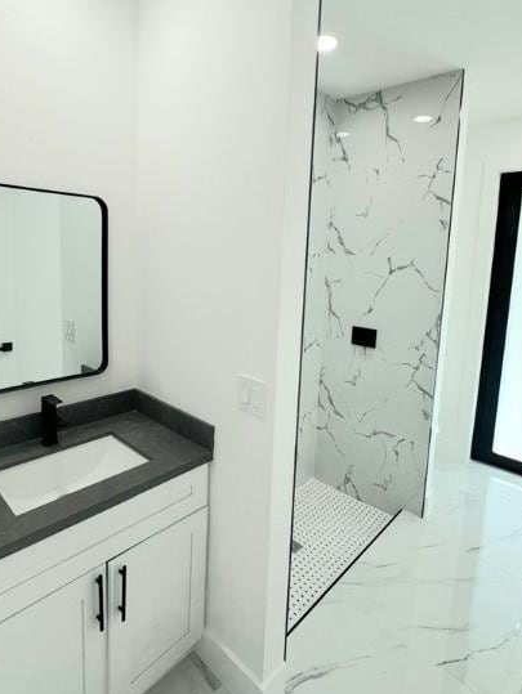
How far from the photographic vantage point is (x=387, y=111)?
240 cm

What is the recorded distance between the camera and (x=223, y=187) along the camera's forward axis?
1367mm

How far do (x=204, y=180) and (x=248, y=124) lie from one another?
0.89ft

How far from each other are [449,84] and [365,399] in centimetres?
198

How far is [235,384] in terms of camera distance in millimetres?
1470

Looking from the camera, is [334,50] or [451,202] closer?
[334,50]

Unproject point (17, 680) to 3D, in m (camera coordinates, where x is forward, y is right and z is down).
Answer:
(1.21, -0.66, 0.89)

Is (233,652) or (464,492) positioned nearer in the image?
(233,652)

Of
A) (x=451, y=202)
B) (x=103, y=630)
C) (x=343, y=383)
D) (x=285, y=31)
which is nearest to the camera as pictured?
(x=285, y=31)

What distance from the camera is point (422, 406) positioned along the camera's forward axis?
2613 mm

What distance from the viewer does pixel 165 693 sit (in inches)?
66.8

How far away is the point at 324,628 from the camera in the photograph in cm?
200

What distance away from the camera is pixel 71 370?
5.69ft

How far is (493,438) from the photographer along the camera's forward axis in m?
3.39

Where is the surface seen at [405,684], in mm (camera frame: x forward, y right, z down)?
(1788, 561, 1298)

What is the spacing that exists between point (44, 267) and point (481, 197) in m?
3.03

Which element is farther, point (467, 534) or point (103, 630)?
point (467, 534)

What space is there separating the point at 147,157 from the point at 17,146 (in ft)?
1.63

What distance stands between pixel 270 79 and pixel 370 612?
7.58 feet

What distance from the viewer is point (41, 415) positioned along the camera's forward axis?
5.34 ft

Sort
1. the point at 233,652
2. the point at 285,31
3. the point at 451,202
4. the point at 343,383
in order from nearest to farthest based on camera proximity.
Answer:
1. the point at 285,31
2. the point at 233,652
3. the point at 451,202
4. the point at 343,383

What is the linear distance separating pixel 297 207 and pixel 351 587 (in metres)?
1.95

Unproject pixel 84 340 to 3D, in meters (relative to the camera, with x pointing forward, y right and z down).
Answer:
(1.76, -0.76, -0.04)
